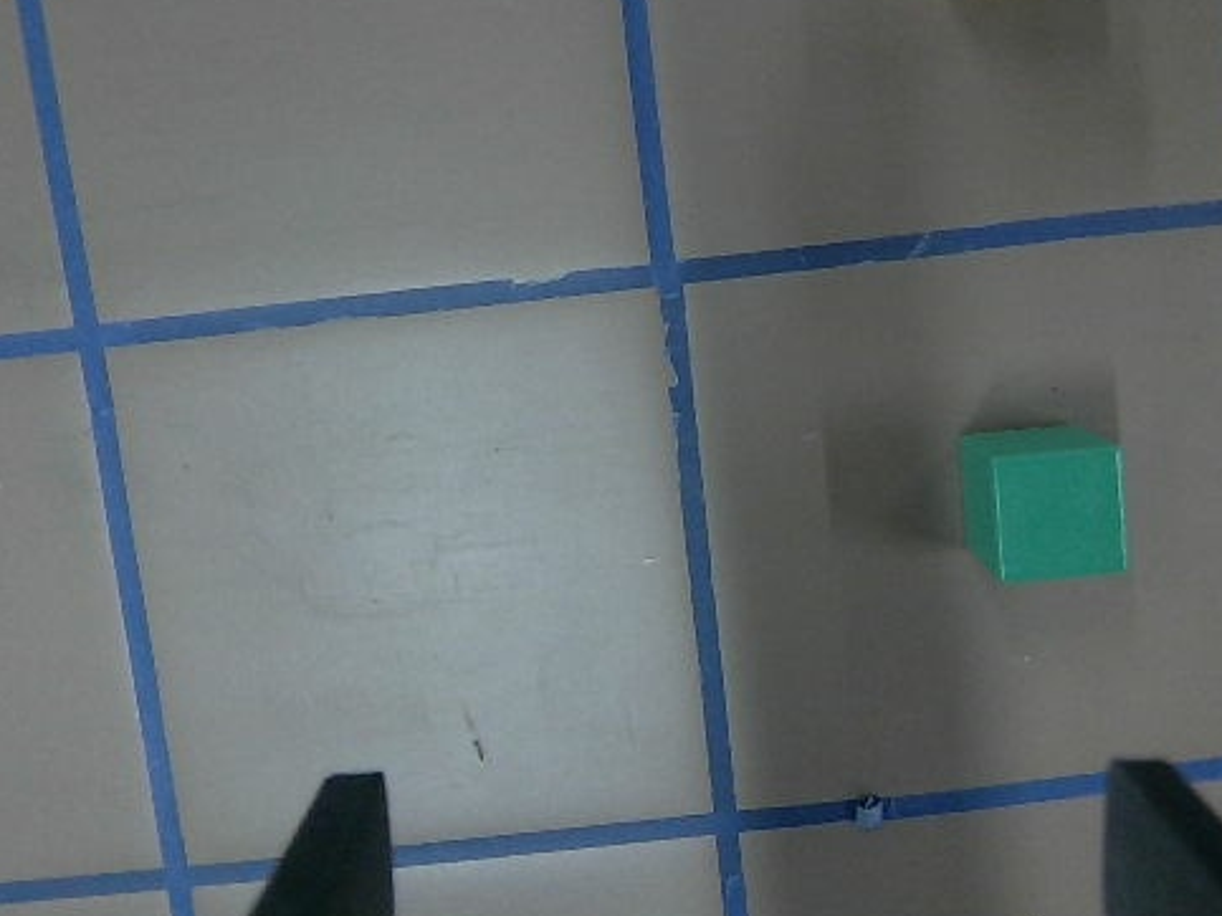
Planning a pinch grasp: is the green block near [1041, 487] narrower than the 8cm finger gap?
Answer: yep
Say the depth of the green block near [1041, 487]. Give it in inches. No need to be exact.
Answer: roughly 17in
